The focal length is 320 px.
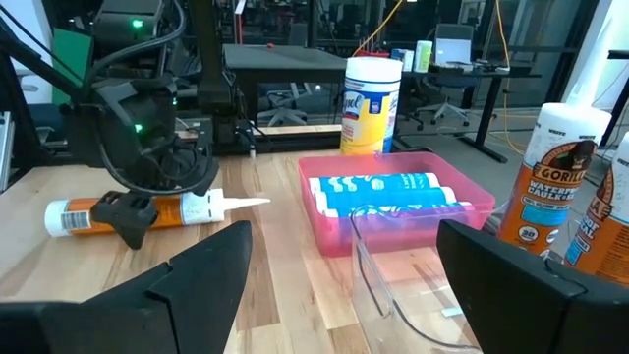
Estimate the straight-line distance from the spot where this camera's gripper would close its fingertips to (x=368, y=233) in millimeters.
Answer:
286

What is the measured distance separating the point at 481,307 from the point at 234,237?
0.227 feet

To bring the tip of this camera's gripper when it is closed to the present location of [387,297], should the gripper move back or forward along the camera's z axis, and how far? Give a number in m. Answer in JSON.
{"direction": "forward", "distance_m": 0.139}

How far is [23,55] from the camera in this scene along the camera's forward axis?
0.533 meters

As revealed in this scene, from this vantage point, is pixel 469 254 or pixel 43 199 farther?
pixel 43 199

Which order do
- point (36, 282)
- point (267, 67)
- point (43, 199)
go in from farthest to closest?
point (267, 67) → point (43, 199) → point (36, 282)

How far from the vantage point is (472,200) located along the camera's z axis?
0.471 m

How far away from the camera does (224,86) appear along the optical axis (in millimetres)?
607

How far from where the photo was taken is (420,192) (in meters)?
0.502

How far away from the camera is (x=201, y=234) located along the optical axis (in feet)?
1.472

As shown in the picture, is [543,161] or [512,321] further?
[543,161]

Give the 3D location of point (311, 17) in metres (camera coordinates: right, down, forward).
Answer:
(-0.116, -1.709, 3.395)

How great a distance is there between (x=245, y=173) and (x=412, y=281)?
0.377 metres

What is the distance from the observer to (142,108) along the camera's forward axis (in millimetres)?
326

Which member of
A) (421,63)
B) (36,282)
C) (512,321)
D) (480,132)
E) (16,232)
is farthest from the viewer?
(480,132)

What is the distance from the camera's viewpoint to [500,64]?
2857mm

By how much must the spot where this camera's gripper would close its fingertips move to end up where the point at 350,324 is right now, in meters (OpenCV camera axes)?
(0.019, 0.132, 0.219)

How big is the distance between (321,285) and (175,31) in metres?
0.329

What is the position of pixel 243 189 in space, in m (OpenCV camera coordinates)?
(-0.139, 0.020, 0.568)

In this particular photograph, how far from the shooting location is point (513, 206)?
31.2 centimetres

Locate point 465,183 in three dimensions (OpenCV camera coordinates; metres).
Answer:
(0.221, 0.009, 0.491)

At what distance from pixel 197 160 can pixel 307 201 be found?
6.74 inches

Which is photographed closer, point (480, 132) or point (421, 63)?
point (421, 63)

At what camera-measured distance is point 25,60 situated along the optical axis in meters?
0.537

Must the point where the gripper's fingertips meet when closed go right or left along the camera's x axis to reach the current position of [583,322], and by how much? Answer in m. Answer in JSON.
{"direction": "right", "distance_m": 0.035}

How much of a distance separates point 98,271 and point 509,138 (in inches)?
162.29

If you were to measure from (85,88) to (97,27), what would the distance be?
6.7 centimetres
